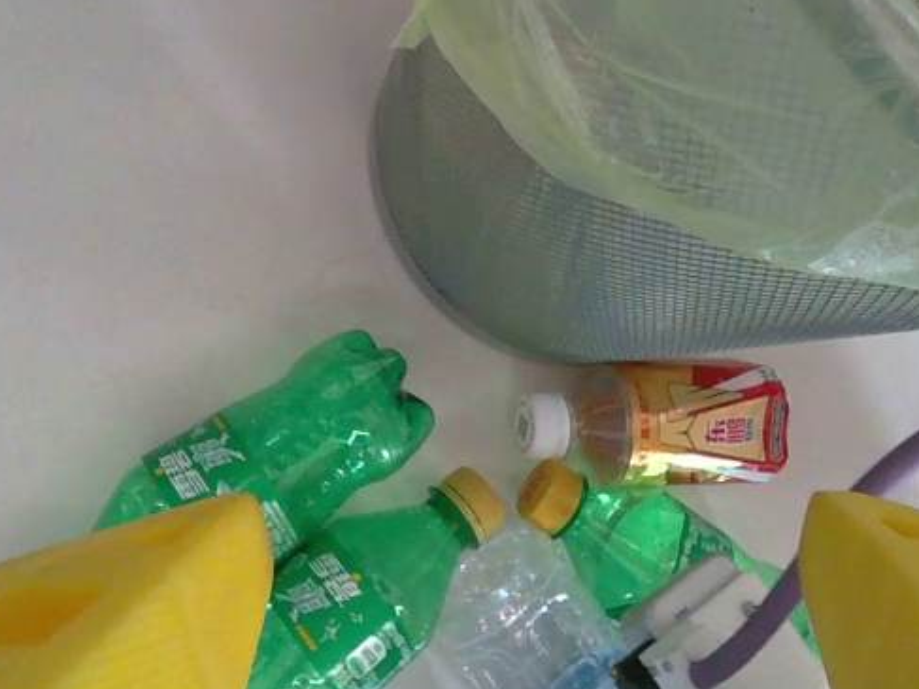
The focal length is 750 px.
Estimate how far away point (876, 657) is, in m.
0.075
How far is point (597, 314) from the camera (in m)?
0.268
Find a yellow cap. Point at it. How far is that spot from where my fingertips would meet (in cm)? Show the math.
Where the fingertips would meet: at (534, 531), depth ~ 9.4 cm
Yellow cap: at (551, 493), depth ~ 32.4 cm
Ahead = object depth - fingertip depth = 32.4 - 9.4 = 23.0 cm
Right of the fingertips ~ 1.2 cm
Down from the fingertips ~ 6.9 cm
Straight-line distance = sqrt(ahead**2 + right**2 + down**2) = sqrt(23.0**2 + 1.2**2 + 6.9**2) = 24.0 cm
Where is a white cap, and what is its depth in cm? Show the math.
Position in the image: (544, 416)
Edges: (543, 393), (543, 457)
Apparent span = 457 - 393 = 64 px
Physical span ~ 2.8 cm
Distance from the camera = focal length * physical span / apparent span = 750 * 2.8 / 64 = 32.8 cm
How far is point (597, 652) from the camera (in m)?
0.330
